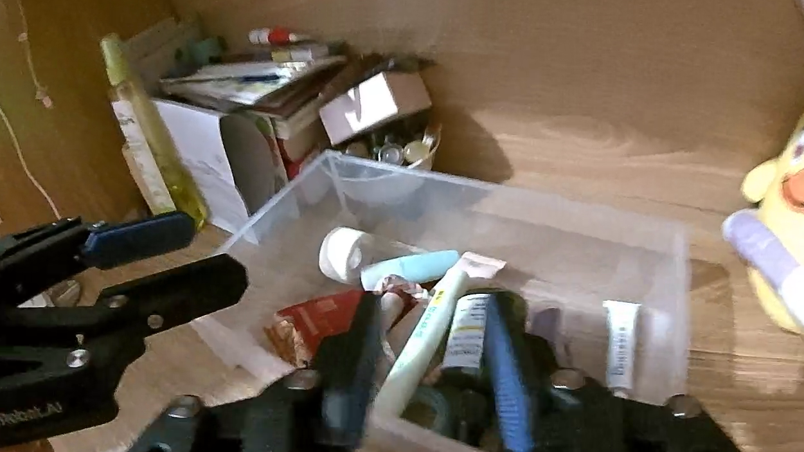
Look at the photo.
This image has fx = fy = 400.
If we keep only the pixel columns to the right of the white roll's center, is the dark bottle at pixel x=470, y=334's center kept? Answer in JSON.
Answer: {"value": "yes"}
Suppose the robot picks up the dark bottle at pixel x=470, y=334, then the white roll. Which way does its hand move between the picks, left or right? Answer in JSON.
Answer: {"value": "left"}
